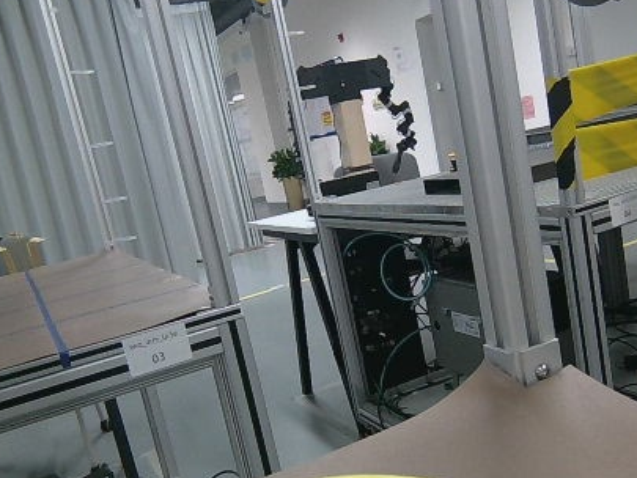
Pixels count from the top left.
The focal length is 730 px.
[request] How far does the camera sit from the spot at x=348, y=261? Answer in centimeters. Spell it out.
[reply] Two hundred forty-one centimetres.
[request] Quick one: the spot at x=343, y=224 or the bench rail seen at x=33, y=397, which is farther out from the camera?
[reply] The spot at x=343, y=224.
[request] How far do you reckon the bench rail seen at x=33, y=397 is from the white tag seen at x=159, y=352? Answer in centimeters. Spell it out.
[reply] Sixteen centimetres.
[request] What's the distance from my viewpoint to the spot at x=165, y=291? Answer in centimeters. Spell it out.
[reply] One hundred twenty-three centimetres.
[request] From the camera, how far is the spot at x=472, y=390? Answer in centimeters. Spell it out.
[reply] Forty-three centimetres.
